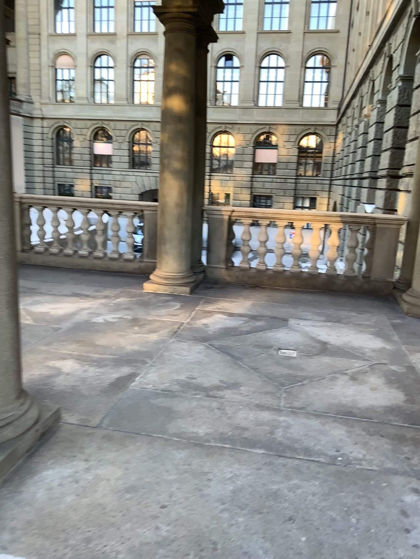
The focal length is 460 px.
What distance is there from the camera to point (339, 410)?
9.32 ft

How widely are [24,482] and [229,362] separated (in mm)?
1777

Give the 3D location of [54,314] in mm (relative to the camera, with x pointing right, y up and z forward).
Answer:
(-1478, -394, 4445)

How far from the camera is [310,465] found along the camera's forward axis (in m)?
2.28

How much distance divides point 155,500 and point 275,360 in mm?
1804

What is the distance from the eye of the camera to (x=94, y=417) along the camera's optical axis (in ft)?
8.68

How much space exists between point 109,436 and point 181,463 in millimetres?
442

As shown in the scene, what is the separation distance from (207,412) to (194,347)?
1.09 meters

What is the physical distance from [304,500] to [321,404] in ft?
3.13

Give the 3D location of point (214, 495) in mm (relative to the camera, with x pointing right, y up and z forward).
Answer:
(23, -979, 2041)

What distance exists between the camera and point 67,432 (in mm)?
2484

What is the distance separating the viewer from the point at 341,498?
2047 mm

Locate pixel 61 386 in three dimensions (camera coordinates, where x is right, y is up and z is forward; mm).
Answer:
(-956, -733, 3004)

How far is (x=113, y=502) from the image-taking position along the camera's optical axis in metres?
1.98

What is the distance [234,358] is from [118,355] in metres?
0.90

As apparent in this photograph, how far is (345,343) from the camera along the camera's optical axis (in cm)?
405

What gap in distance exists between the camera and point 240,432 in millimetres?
2557

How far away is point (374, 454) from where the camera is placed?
2.40 meters
